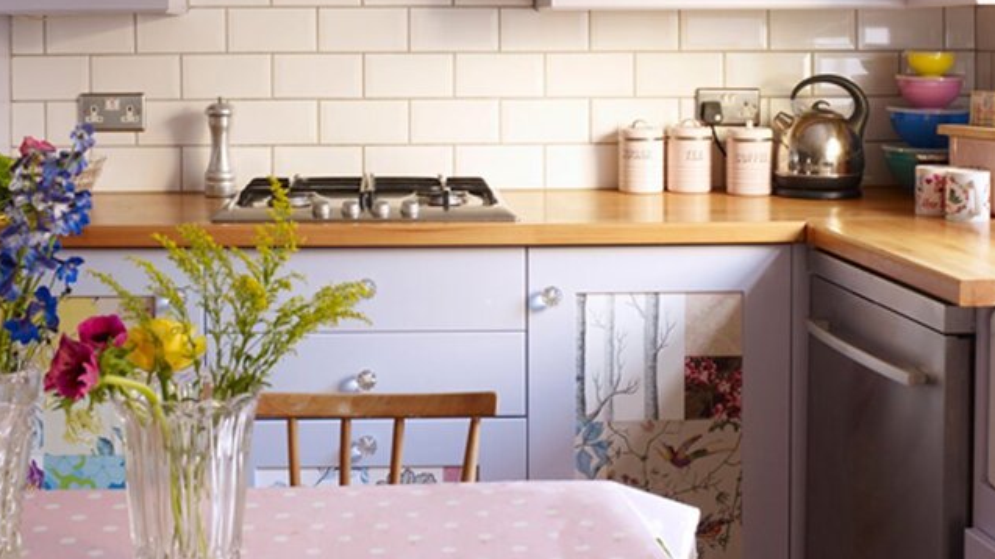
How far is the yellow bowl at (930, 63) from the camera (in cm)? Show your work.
Opposite edges: (905, 63), (955, 64)
Actual span ≈ 11.6 cm
Span in the image = √((955 - 905)² + (64 - 63)²) = 50 px
Focal length ≈ 1420 px
Distance = focal length × actual span / span in the image = 1420 × 11.6 / 50 = 329.4 cm
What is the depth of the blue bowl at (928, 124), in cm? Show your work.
Opposite edges: (888, 117), (968, 119)
Actual span ≈ 18.7 cm
Span in the image = √((968 - 888)² + (119 - 117)²) = 80 px
Distance = focal length × actual span / span in the image = 1420 × 18.7 / 80 = 331.9 cm
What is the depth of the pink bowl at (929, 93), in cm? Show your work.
Opposite edges: (896, 84), (962, 85)
Actual span ≈ 15.6 cm
Span in the image = √((962 - 896)² + (85 - 84)²) = 66 px
Distance = focal length × actual span / span in the image = 1420 × 15.6 / 66 = 335.6 cm
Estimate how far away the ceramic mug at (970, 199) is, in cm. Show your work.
Opposite edges: (967, 168), (967, 223)
Actual span ≈ 10.9 cm
Span in the image = 223 - 168 = 55 px
Distance = focal length × actual span / span in the image = 1420 × 10.9 / 55 = 281.4 cm
